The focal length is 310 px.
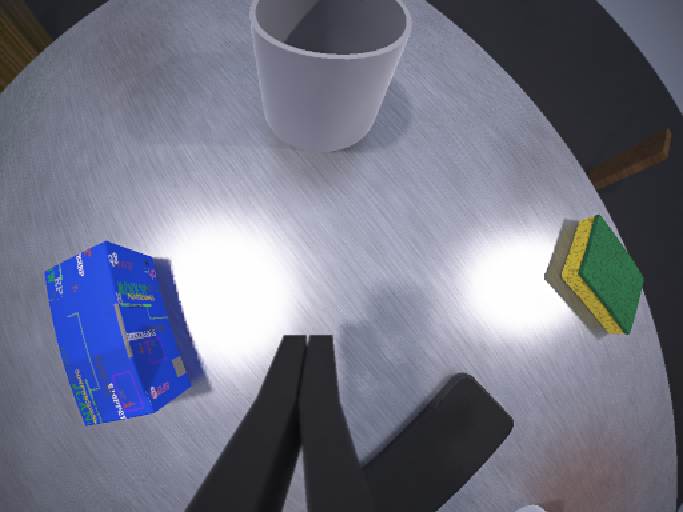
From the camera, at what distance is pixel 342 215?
0.627ft

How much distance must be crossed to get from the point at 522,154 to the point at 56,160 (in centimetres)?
40.0

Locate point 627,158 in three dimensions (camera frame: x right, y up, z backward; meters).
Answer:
(1.191, 0.408, -0.823)

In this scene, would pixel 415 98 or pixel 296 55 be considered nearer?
pixel 296 55

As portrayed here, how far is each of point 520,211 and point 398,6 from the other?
17.2 centimetres

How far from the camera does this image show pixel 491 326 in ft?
0.631

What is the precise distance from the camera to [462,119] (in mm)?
216

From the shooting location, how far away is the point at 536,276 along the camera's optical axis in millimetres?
203

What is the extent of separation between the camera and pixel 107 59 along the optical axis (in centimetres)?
18.8

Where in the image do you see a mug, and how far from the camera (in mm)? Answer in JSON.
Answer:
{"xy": [326, 84], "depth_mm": 128}

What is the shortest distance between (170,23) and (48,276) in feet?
0.834

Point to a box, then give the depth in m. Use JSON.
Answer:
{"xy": [114, 334], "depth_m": 0.112}

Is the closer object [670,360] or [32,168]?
[32,168]

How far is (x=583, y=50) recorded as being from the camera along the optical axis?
1.343 metres

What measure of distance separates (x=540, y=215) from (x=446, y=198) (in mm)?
92

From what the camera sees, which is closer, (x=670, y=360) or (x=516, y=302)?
(x=516, y=302)

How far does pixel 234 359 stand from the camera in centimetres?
16.9

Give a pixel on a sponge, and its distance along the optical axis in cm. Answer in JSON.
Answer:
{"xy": [603, 275], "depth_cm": 18.4}

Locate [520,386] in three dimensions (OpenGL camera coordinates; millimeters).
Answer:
(136, -98, -189)

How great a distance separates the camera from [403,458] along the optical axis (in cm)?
16.3

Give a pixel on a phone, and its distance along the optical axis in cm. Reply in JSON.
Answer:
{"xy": [438, 450], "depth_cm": 16.7}
